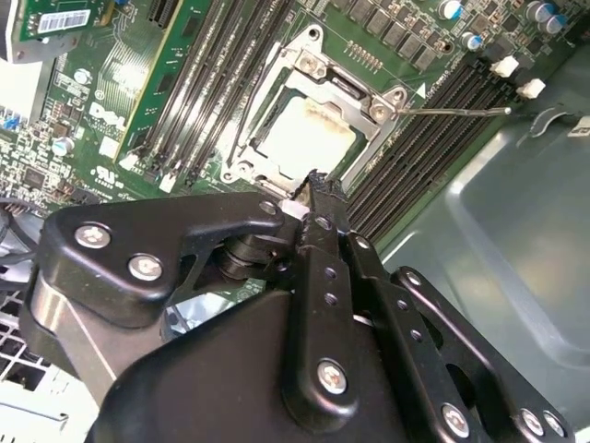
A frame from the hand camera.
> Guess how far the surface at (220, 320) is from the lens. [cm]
7.2 cm
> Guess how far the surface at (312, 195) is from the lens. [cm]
14.6 cm
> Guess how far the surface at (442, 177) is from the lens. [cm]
22.6 cm
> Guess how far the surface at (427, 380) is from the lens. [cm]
7.1 cm
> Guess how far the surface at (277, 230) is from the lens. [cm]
11.0 cm
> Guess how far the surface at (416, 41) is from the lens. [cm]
17.9 cm
